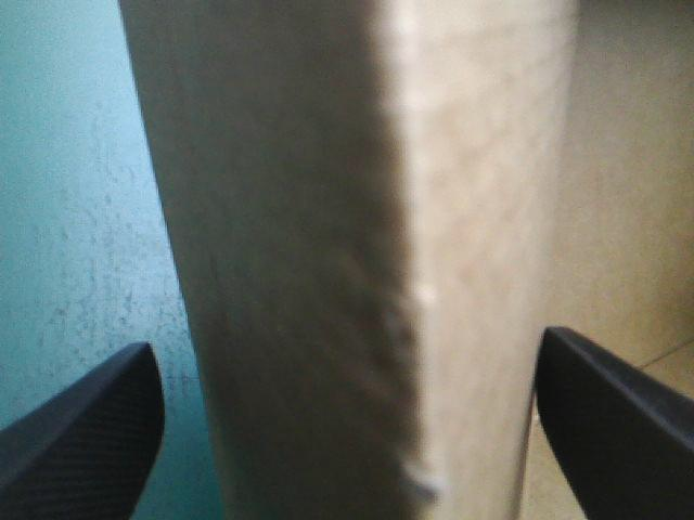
<question>What's the distance from my viewpoint to the surface at (41, 394)? Use m. A rough figure will do.</question>
<answer>0.32</answer>
<question>the camera and the surface at (682, 465) less than 0.034 m apart?</question>
<answer>no</answer>
<question>What's the range from the camera to the surface at (73, 24)? Use m. A rough figure will do.</question>
<answer>0.42</answer>
<question>Now determine: the surface at (158, 494) or the surface at (117, 191), which is farther from the camera?</question>
<answer>surface at (117, 191)</answer>
<question>I need the actual distance from the surface at (682, 465) to the surface at (158, 494), not the on-screen one. Use m. A rough figure will do.</question>
<answer>0.32</answer>
